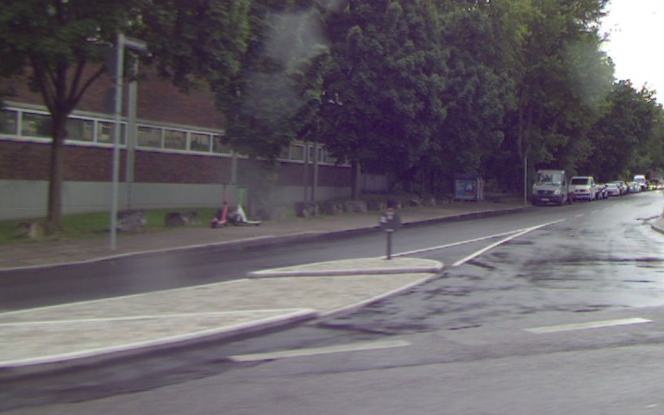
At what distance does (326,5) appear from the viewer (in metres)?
34.3

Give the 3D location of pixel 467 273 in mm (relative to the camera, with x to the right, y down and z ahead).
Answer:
(2150, 992, 13230)

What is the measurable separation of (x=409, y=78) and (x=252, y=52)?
10214 millimetres

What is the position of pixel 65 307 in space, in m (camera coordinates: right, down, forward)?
(-2.95, 1.06, 9.82)

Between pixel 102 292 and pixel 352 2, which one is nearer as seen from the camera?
pixel 102 292

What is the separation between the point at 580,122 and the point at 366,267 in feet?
208

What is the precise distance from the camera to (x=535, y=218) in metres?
28.9

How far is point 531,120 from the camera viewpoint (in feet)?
214

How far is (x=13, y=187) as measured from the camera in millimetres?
25742

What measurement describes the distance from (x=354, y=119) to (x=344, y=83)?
1.56 m

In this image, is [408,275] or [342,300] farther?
[408,275]

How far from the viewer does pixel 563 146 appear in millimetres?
68710

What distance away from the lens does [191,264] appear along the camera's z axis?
1465 cm

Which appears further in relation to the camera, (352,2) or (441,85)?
(441,85)

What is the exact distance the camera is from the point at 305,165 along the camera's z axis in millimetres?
43975

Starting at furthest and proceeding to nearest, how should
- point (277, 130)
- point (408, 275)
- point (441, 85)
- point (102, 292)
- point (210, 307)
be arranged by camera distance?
point (441, 85)
point (277, 130)
point (408, 275)
point (102, 292)
point (210, 307)

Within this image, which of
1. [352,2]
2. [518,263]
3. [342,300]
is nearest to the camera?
[342,300]

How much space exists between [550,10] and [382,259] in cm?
4877

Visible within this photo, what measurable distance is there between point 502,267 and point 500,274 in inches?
35.3

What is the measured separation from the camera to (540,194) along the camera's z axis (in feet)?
180

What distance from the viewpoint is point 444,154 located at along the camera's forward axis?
44454 millimetres

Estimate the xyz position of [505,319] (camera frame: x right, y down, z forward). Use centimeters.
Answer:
(183, 113, 886)

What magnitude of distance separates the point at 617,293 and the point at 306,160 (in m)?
33.9
